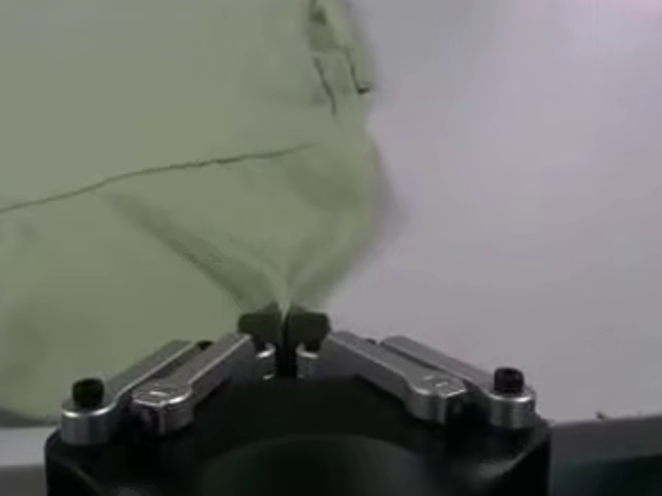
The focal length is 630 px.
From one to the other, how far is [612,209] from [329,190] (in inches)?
5.40

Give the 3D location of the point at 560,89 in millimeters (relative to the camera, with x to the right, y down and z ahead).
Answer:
(148, -103, 412)

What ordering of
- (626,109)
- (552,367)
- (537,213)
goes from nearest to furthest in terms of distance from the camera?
(552,367) < (537,213) < (626,109)

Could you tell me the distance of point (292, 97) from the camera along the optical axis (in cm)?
37.1

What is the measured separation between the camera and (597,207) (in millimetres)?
308

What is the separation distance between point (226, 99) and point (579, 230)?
20.3 cm

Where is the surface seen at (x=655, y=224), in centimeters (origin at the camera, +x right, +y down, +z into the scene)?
(15.1, -1.1, 30.1)

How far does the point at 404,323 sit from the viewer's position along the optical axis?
239mm

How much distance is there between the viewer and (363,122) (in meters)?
0.358

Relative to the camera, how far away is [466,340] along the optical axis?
0.234 meters

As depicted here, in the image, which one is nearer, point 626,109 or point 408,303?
point 408,303

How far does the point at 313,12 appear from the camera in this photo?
47.8 cm

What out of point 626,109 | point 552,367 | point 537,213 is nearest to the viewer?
point 552,367

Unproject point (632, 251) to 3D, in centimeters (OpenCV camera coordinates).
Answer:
(13.2, 0.1, 28.4)

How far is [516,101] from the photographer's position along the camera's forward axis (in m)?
0.395

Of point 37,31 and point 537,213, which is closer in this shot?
point 537,213

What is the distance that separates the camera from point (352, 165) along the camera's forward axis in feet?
1.017

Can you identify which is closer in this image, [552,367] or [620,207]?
[552,367]

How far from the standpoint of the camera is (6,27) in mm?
426

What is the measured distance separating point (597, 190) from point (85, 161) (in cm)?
25.4

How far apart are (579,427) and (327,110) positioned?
22.0 cm

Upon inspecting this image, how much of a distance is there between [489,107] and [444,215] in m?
0.123

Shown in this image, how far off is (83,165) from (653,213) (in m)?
0.276
